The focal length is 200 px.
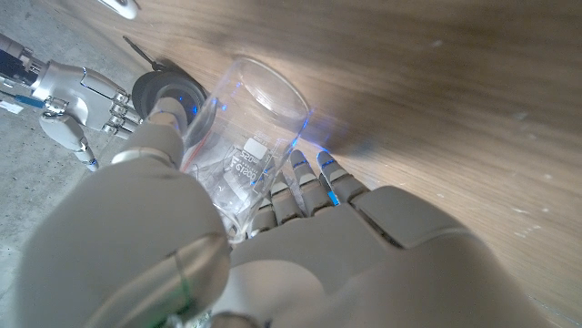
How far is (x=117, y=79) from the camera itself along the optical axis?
744 mm

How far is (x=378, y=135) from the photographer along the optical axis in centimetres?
12.0

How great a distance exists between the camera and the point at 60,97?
324 millimetres

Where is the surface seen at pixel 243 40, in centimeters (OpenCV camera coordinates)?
(-2.5, -6.7, 11.6)

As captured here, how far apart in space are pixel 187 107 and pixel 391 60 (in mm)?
266

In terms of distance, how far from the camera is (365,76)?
0.281 ft

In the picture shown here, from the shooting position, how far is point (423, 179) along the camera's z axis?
13.6cm

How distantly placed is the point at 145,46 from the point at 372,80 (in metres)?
0.296

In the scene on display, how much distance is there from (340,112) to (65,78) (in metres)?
0.441

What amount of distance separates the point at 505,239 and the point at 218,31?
9.07 inches

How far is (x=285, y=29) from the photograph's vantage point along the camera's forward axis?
0.088 meters

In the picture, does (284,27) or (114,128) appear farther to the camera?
(114,128)

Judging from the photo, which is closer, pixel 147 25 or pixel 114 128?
pixel 147 25

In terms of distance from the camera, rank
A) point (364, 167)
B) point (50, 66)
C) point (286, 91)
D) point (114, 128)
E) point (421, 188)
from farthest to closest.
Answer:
point (114, 128) → point (50, 66) → point (364, 167) → point (421, 188) → point (286, 91)

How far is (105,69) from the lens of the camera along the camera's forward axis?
28.12 inches

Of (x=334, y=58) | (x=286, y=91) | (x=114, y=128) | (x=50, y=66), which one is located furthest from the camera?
(x=114, y=128)

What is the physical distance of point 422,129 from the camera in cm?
9.3

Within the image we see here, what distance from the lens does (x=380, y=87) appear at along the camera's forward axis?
3.39 inches

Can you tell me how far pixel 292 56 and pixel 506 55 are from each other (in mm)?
78

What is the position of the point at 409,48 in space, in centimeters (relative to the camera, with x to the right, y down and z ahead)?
(3.9, -3.5, 6.4)

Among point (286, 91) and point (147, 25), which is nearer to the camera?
point (286, 91)

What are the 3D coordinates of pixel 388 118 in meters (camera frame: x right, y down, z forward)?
(0.051, -0.023, 0.101)
